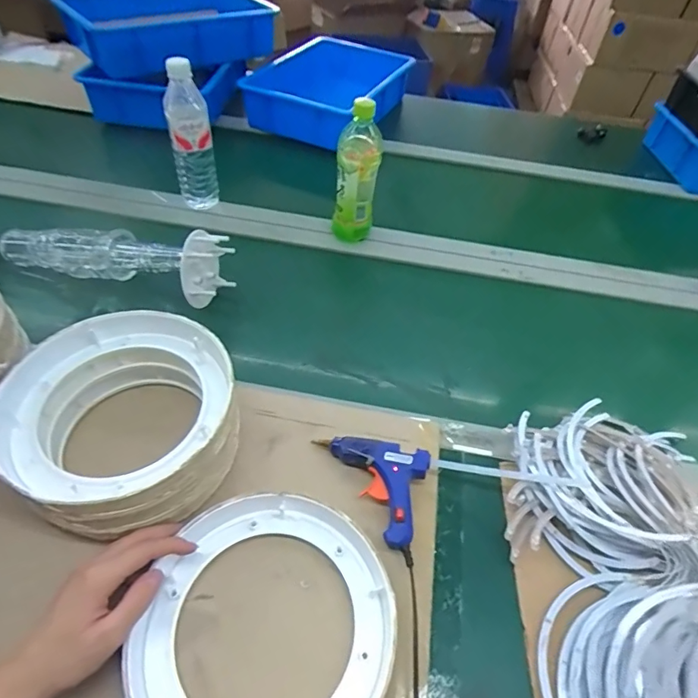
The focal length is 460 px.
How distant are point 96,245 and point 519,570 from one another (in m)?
0.67

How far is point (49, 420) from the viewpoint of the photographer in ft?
1.58

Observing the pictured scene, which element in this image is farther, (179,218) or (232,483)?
(179,218)

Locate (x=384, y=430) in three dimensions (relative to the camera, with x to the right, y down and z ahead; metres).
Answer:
(0.042, 0.095, 0.540)

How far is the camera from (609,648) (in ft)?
1.27

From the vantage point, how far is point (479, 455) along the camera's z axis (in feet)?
1.75

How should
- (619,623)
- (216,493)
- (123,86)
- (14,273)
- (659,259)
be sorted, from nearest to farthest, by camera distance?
(619,623)
(216,493)
(14,273)
(123,86)
(659,259)

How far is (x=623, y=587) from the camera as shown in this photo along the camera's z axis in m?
0.43

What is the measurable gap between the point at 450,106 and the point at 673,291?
0.85 metres

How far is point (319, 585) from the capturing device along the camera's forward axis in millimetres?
432

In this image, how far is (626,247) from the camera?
4.810 feet

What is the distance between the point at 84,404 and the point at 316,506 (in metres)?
0.31

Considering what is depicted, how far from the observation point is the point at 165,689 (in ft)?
1.21

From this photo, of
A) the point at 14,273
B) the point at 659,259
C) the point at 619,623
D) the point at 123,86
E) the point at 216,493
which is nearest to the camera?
the point at 619,623

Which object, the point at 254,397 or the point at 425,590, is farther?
the point at 254,397

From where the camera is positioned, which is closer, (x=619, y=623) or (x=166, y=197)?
(x=619, y=623)

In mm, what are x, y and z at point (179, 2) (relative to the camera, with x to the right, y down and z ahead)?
(-384, -786, 1044)

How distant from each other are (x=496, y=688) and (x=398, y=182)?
3.667 feet

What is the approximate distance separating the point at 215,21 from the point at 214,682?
1227 mm

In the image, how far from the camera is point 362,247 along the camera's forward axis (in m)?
0.79

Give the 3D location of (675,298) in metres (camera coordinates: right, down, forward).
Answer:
(0.557, -0.087, 0.785)

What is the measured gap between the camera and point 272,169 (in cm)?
124.5

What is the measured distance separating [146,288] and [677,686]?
28.88 inches
